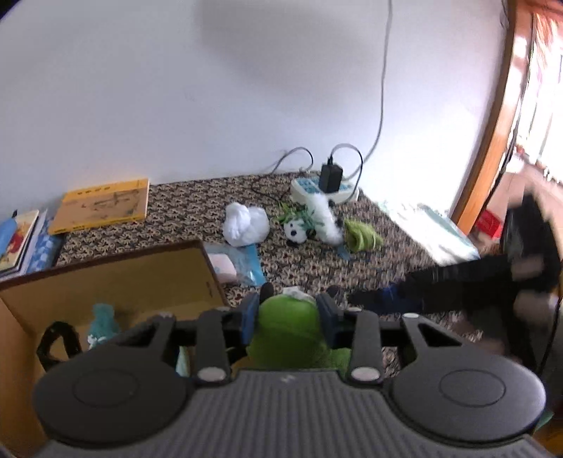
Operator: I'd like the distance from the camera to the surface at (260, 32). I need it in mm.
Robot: 511 mm
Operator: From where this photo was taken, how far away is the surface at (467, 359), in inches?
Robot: 2.2 in
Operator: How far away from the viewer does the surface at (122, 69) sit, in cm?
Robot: 42.8 cm
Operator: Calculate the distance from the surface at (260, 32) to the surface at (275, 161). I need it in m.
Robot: 0.384 m
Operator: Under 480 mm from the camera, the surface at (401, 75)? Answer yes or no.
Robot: No
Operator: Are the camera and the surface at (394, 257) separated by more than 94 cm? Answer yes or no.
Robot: No
